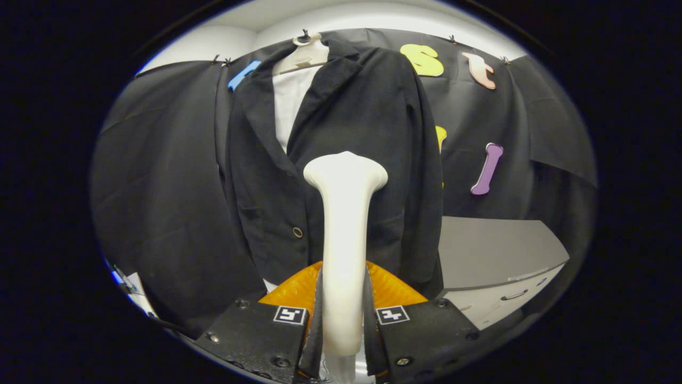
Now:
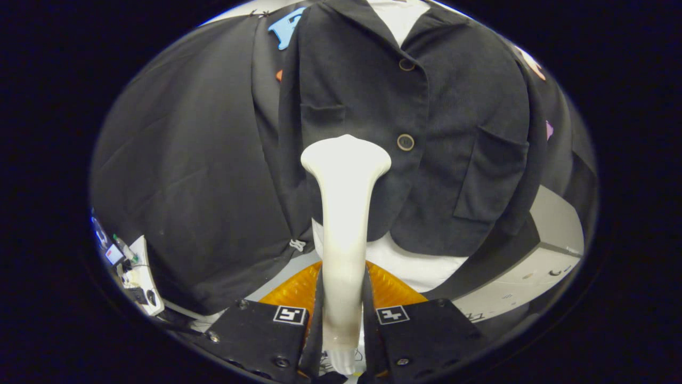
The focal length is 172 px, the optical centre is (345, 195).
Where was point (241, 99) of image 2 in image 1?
[207, 165]
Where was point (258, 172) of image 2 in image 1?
[227, 230]
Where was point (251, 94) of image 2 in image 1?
[215, 160]
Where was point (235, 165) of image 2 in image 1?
[207, 223]
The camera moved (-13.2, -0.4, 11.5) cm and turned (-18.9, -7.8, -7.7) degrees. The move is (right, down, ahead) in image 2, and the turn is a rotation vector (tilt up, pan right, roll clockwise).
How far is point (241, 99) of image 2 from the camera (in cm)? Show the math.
Same point in image 1: (207, 165)
Lens distortion: too large to triangulate
Depth ≈ 54.8 cm
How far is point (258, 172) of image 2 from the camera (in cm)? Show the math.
Same point in image 1: (227, 230)
Lens distortion: too large to triangulate
Depth ≈ 79.9 cm
